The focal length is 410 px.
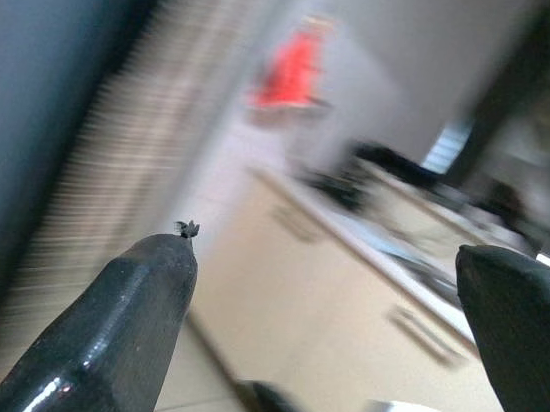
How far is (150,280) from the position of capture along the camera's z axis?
0.235ft

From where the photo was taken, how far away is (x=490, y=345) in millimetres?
85

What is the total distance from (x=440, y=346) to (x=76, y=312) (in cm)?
96.2

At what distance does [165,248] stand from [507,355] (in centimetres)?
7.1

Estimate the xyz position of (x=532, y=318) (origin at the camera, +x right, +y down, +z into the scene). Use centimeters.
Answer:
(4.6, 2.0, 7.0)

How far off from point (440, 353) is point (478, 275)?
91.5 centimetres

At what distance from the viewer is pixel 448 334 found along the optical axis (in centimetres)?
88.6

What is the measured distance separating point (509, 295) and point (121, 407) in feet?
0.238

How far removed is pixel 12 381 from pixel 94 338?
1.2 cm

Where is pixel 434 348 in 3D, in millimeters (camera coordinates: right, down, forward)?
(358, 320, 892)

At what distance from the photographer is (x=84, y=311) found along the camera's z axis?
6.4cm

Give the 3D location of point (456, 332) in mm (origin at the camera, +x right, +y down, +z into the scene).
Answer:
(402, 281, 879)

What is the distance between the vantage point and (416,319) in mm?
913

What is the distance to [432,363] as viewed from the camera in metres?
0.898

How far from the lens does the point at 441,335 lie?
0.891 m

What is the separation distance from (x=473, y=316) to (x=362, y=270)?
897 millimetres

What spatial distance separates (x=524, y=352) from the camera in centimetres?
7.2

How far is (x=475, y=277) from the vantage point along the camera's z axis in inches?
3.55
